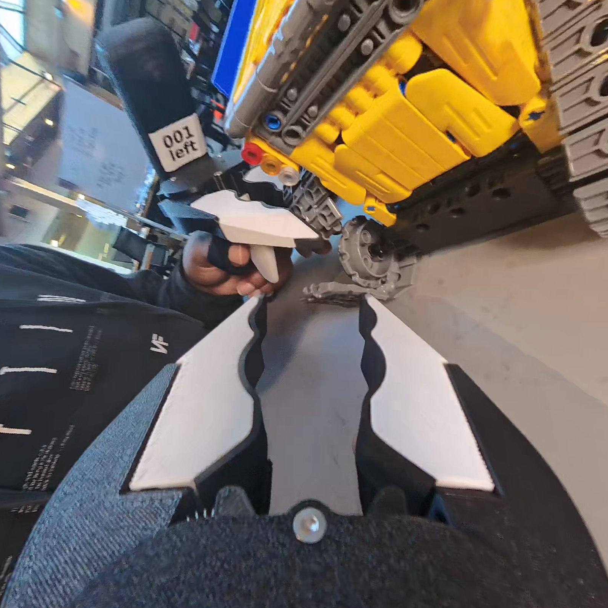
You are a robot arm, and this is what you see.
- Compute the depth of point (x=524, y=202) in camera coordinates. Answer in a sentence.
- The camera is 109 mm from point (x=524, y=202).
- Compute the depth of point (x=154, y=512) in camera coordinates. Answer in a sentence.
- The camera is 55 mm from point (x=154, y=512).
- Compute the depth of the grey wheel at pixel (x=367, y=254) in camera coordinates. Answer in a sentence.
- The camera is 165 mm from the grey wheel at pixel (x=367, y=254).
